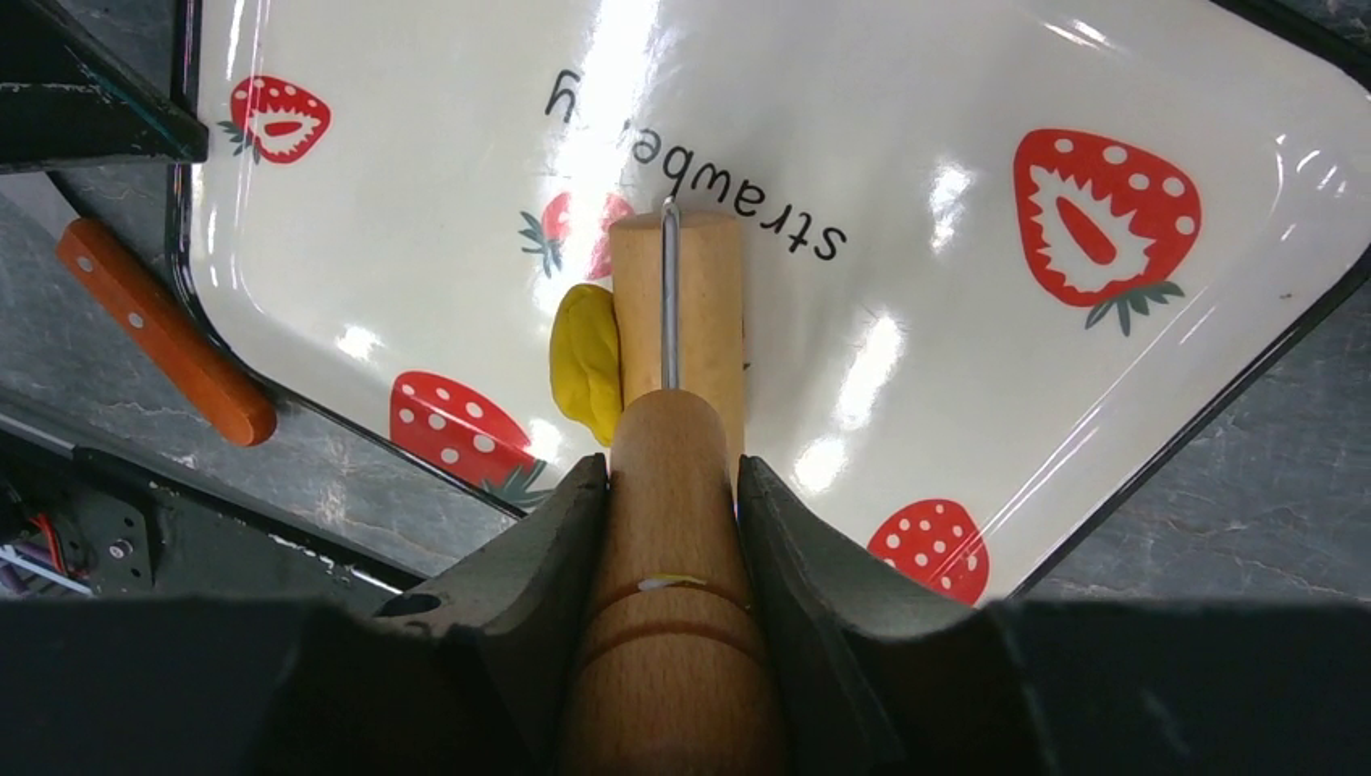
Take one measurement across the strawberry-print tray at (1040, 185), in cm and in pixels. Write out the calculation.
Actual span ≈ 39.7 cm
Opposite edges: (189, 301), (1328, 301)
Span in the image = 1328 − 189 = 1139 px
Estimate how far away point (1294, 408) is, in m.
0.22
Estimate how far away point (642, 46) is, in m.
0.21
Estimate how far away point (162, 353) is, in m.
0.30
